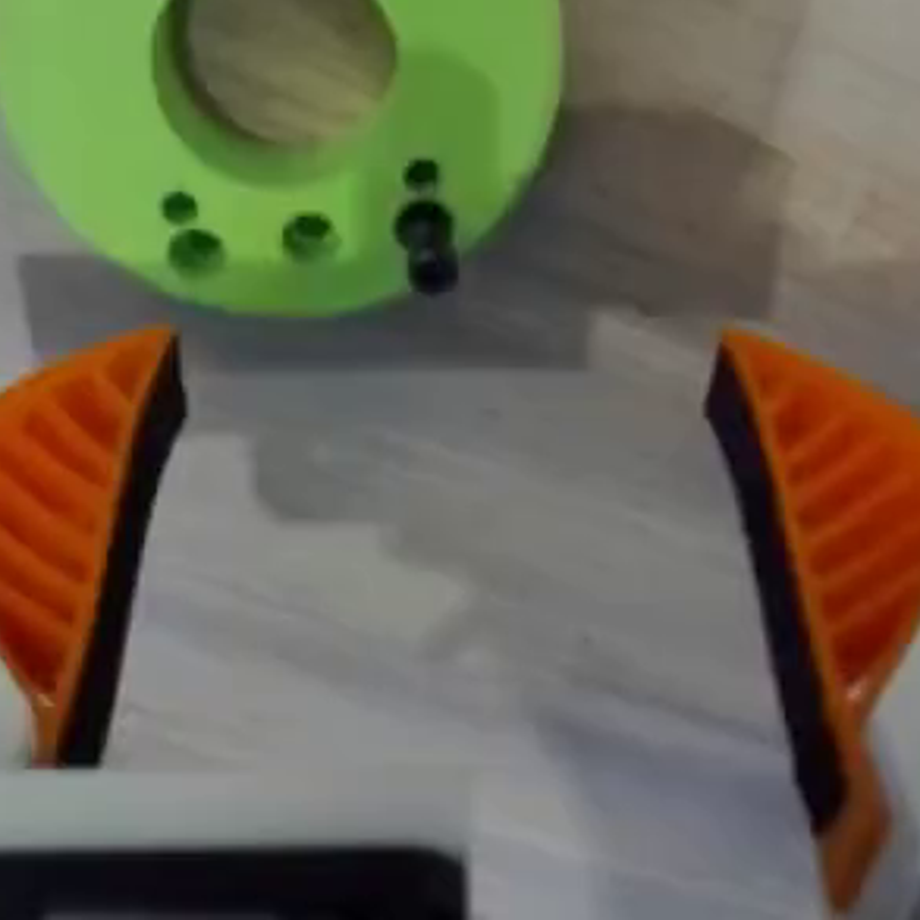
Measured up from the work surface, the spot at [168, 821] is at 138mm.
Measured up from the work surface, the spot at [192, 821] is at 138mm.
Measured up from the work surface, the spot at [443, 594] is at 0mm.
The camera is 197mm above the work surface.
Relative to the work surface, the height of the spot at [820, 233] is 0mm.
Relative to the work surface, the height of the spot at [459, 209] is 19mm.
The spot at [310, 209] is 16mm above the work surface.
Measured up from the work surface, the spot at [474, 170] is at 19mm.
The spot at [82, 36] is 21mm above the work surface.
